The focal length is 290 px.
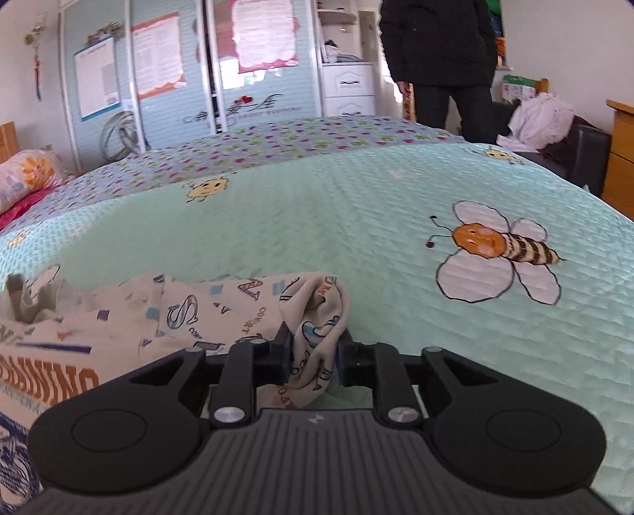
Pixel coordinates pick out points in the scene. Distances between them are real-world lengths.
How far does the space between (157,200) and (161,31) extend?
1.971 meters

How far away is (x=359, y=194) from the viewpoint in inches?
14.76

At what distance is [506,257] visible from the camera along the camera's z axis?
0.224 meters

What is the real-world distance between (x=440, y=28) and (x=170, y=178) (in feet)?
3.620

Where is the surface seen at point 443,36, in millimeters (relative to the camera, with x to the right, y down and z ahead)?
(485, -867, 831)

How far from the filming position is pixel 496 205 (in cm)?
31.3

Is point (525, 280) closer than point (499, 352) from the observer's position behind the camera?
No

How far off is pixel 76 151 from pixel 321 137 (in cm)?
227.0

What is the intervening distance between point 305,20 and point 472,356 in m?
2.180

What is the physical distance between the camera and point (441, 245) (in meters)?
0.254

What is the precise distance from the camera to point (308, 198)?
37.9 centimetres

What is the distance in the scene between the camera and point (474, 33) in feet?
2.601

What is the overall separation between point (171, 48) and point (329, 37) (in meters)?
1.205

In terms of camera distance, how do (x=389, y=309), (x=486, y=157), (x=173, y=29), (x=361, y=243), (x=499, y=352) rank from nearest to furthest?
(x=499, y=352), (x=389, y=309), (x=361, y=243), (x=486, y=157), (x=173, y=29)

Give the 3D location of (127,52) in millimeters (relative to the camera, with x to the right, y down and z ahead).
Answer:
(-1404, -1514, 1422)

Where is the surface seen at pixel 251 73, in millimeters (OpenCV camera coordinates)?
(-465, -1266, 1702)

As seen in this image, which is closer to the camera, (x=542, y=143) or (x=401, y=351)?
(x=401, y=351)

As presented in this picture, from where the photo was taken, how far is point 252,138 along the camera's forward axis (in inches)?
35.74

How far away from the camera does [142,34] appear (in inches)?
54.27

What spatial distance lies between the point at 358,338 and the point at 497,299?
0.352ft

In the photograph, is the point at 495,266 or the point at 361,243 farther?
the point at 361,243

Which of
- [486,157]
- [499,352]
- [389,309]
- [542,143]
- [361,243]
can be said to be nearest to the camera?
[499,352]

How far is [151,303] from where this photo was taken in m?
0.184
